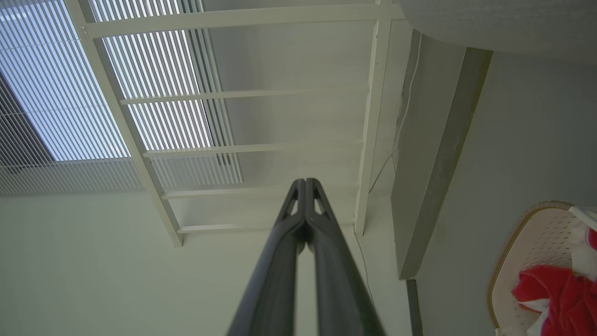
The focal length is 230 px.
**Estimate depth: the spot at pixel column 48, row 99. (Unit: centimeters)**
I'd say 96.1 centimeters.

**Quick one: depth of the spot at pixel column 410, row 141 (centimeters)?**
Somewhere near 87.2 centimeters.

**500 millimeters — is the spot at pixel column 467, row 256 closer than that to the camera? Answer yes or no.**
no

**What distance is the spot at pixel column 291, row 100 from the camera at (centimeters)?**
Maybe 97.8 centimeters.

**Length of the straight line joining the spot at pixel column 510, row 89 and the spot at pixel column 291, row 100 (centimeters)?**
About 70.7 centimeters, straight-line.

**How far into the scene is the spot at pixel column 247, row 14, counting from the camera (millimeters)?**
632 millimeters from the camera.

